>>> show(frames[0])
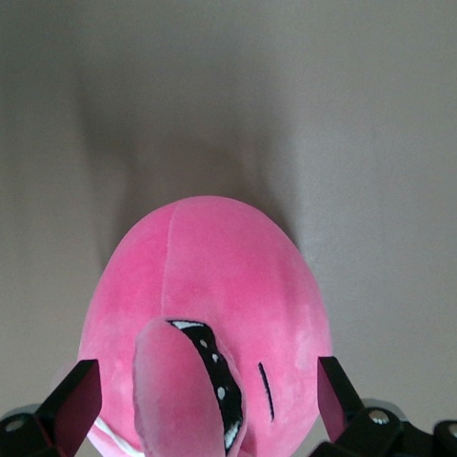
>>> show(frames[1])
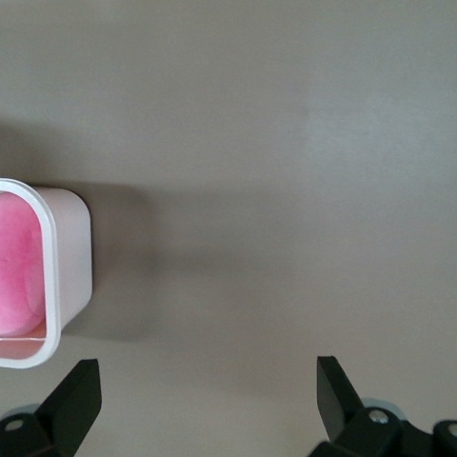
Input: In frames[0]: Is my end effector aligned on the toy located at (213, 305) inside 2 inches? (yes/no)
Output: yes
